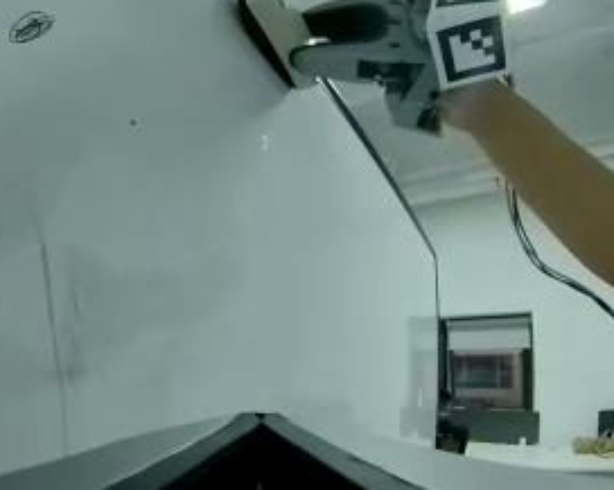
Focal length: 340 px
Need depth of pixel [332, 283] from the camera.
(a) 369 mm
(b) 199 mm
(a) 369 mm
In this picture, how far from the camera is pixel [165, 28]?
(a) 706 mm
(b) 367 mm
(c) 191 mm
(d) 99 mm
(c) 191 mm
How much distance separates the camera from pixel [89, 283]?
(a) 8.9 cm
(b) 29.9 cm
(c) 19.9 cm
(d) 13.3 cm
(d) 13.3 cm
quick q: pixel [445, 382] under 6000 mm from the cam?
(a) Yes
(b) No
(a) Yes
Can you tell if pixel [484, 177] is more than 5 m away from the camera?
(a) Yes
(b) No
(b) No
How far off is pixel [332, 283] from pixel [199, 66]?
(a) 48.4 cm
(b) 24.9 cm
(b) 24.9 cm
